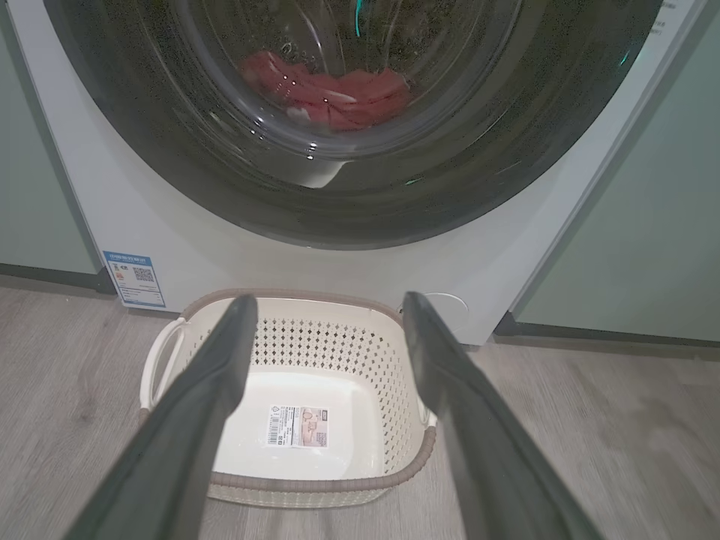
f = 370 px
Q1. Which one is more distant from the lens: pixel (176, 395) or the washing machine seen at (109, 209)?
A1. The washing machine seen at (109, 209)

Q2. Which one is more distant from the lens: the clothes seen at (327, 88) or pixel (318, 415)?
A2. Pixel (318, 415)

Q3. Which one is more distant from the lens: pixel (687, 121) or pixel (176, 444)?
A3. Pixel (687, 121)

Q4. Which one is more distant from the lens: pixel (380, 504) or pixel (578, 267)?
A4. Pixel (578, 267)

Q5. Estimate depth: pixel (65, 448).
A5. Approx. 455 mm

